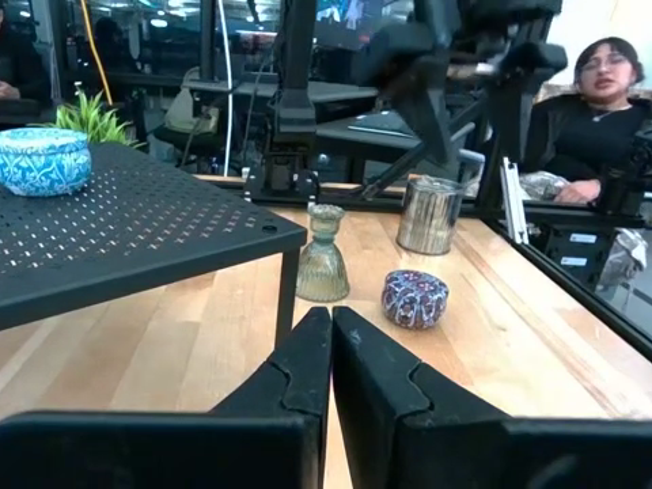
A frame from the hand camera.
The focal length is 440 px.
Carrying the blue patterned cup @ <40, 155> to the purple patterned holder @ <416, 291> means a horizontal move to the right in the frame.
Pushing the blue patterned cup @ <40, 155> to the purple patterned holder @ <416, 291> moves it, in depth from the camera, farther
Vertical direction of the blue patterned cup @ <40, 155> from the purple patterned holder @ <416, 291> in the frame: up
